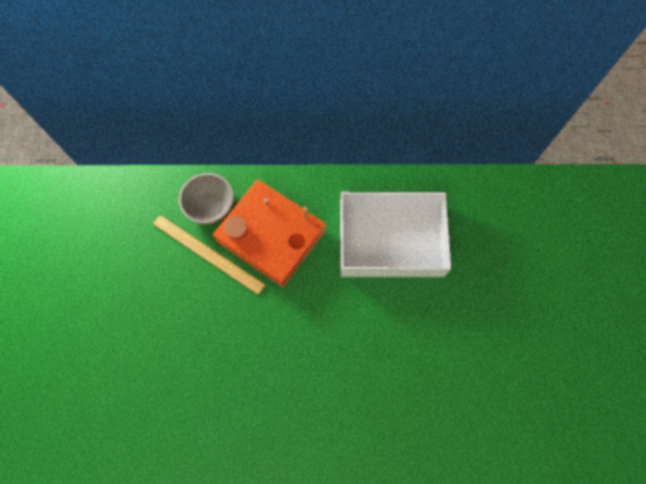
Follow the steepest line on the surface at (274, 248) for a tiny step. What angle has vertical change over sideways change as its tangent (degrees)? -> 0
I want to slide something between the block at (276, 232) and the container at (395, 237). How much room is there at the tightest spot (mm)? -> 30
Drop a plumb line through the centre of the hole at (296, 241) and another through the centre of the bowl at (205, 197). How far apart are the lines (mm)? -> 195
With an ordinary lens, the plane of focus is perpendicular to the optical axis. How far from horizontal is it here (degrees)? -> 19
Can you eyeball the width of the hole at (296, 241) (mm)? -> 32
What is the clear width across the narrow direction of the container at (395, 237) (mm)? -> 144
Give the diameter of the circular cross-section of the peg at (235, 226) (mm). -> 40
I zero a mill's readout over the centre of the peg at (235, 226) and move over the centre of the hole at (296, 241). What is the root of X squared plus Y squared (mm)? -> 113
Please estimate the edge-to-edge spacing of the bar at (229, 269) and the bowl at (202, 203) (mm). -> 31
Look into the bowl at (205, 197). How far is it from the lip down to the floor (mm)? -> 38
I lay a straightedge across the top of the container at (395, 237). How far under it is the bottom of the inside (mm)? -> 52
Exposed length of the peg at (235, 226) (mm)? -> 22
